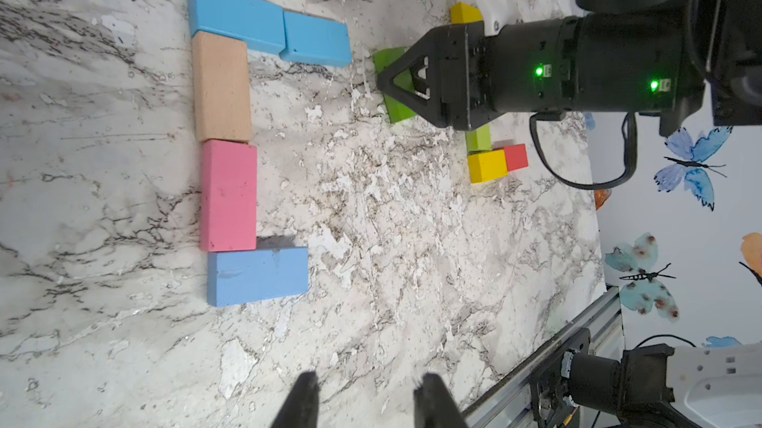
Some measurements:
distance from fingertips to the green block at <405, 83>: 24.8 cm
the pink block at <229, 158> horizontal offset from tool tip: left 8.0 cm
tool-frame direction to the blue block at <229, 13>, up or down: up
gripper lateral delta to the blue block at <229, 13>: left 8.4 cm
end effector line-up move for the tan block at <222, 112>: left 8.5 cm; up 2.5 cm
